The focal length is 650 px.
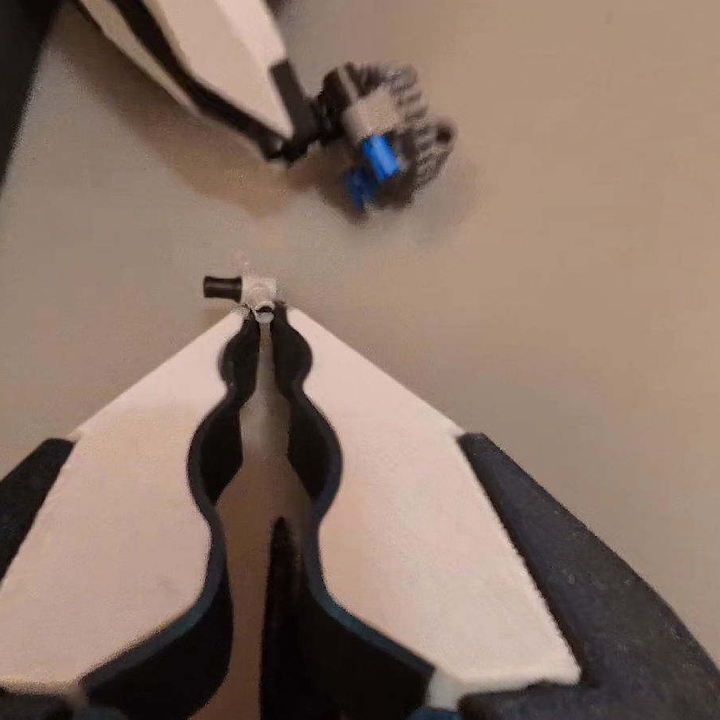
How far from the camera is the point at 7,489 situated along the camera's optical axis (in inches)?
3.12

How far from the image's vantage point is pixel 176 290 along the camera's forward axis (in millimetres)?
172

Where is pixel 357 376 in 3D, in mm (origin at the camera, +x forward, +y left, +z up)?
(109, 2, -3)

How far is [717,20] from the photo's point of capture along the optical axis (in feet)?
0.477

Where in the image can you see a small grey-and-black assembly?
(387, 134)

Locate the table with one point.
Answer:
(670, 359)

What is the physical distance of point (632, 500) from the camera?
13.2cm

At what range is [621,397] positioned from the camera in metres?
0.136

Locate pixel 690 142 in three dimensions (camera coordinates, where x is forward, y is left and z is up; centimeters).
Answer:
(14.2, -6.4, 4.3)

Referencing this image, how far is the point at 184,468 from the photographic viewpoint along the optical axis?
0.086 meters

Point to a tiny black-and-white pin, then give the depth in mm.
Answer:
(237, 288), 152 mm

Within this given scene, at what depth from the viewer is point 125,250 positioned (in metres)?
0.180

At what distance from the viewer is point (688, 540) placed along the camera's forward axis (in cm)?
12.8
